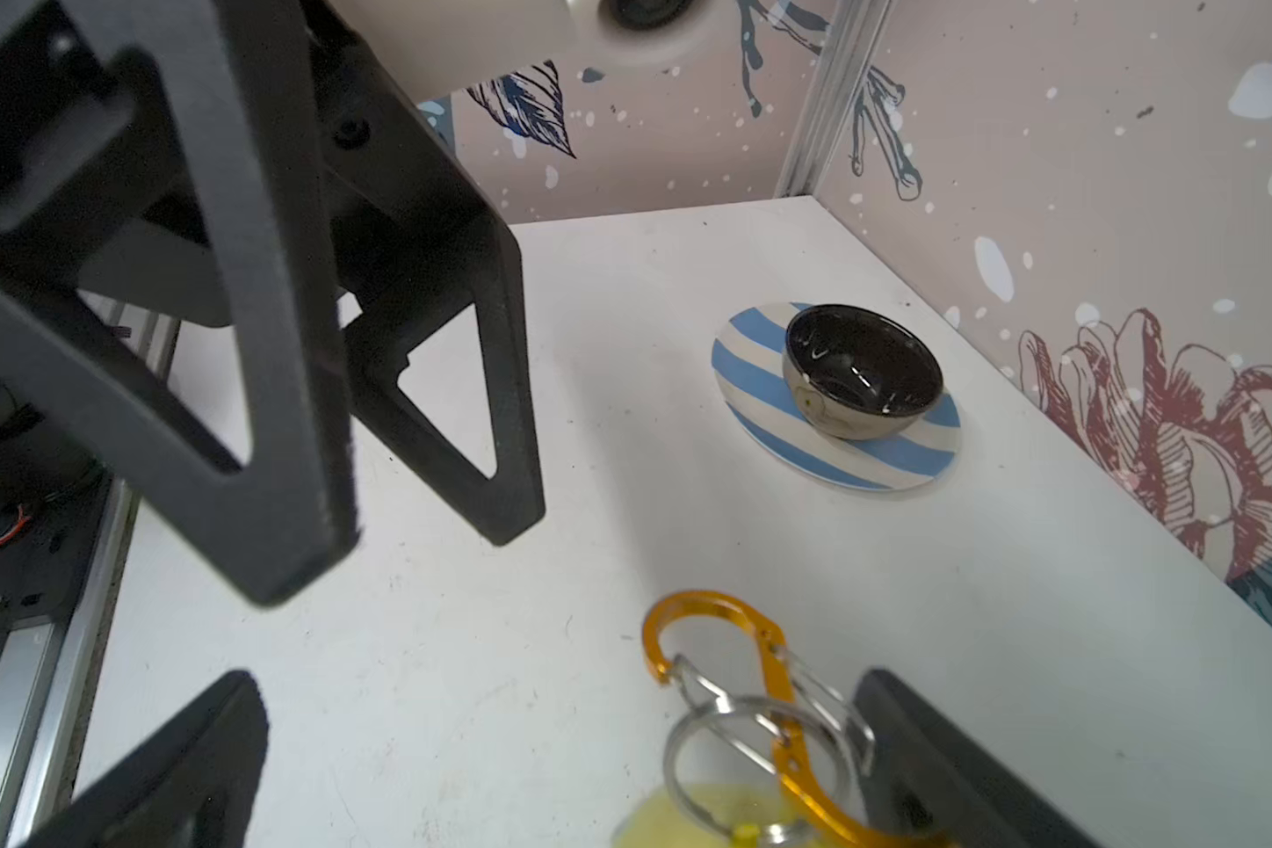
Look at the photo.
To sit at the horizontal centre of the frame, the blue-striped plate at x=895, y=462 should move left.
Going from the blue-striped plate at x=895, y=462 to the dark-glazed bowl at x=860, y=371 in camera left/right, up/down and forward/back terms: 1.5cm left, 6.5cm up and 2.3cm forward.
